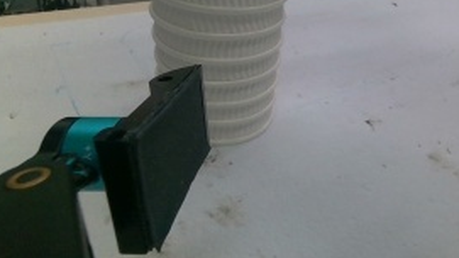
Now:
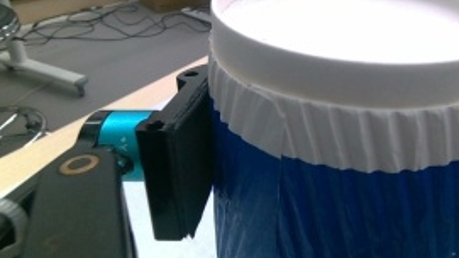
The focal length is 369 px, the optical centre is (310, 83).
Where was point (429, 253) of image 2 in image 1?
out of view
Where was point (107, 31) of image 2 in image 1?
out of view
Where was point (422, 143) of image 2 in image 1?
out of view
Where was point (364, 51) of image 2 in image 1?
out of view
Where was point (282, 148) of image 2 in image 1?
out of view
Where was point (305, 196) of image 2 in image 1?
out of view
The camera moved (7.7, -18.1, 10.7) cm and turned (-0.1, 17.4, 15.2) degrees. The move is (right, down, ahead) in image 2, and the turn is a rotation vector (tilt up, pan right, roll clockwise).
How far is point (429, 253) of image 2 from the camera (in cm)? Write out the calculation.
In image 1: out of view, so can't triangulate
Depth ≈ 7.0 cm
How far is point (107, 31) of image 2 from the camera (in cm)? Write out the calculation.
In image 1: out of view, so can't triangulate
Depth ≈ 216.4 cm
